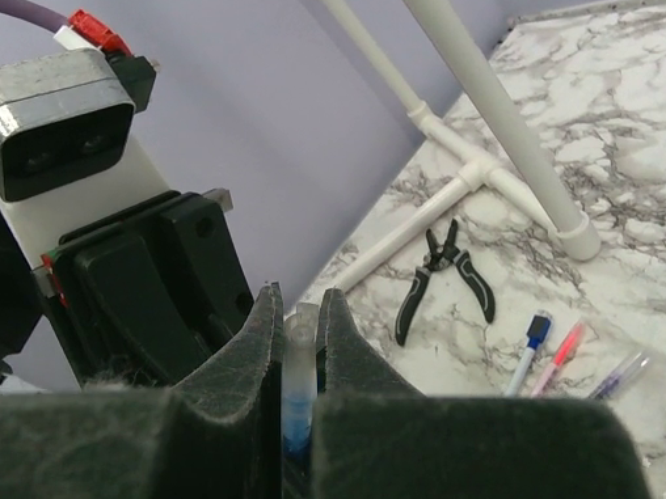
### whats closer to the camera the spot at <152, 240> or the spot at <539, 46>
It's the spot at <152, 240>.

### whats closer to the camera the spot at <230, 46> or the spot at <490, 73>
It's the spot at <490, 73>.

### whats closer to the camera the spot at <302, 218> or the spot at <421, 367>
It's the spot at <421, 367>.

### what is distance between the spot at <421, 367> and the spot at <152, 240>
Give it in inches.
Looks like 16.5 inches.

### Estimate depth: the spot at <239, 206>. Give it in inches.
About 28.9 inches from the camera.

